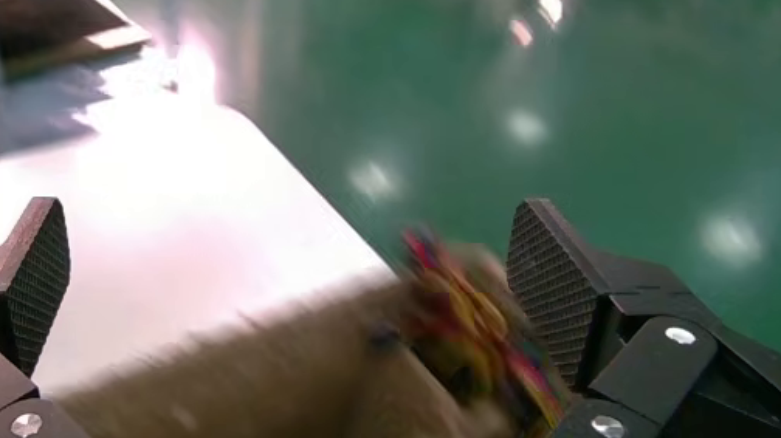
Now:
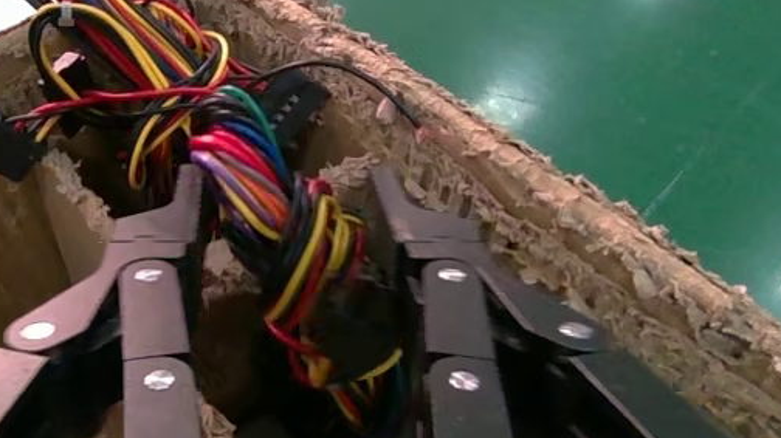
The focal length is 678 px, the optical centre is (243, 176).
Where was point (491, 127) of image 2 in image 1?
hidden
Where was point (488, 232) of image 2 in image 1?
hidden
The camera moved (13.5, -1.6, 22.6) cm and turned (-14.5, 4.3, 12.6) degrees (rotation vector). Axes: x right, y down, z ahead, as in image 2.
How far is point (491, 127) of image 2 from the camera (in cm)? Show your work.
Same point in image 1: hidden, so can't triangulate
Depth by eye ≈ 17.3 cm
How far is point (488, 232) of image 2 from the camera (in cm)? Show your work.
Same point in image 1: hidden, so can't triangulate
Depth by eye ≈ 17.5 cm
